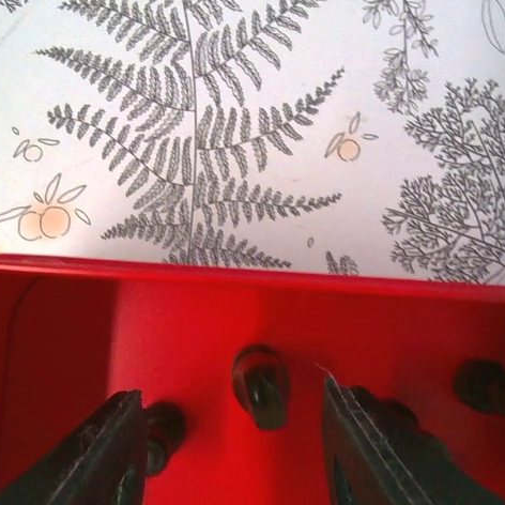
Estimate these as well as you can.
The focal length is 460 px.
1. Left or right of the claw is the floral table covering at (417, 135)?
Easy: right.
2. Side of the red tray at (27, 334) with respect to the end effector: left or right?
Easy: left.
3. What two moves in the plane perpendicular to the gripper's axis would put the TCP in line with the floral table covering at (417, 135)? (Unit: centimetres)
Go 5.7 cm to the right and 4.1 cm up.
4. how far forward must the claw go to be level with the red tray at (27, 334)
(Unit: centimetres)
That'd be 4.8 cm.
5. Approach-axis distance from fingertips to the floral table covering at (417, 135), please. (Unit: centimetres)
Looks like 8.6 cm.
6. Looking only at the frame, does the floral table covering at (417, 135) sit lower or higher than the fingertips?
In the frame, the floral table covering at (417, 135) appears higher than the fingertips.
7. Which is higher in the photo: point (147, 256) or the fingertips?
In the photo, point (147, 256) appears higher than the fingertips.
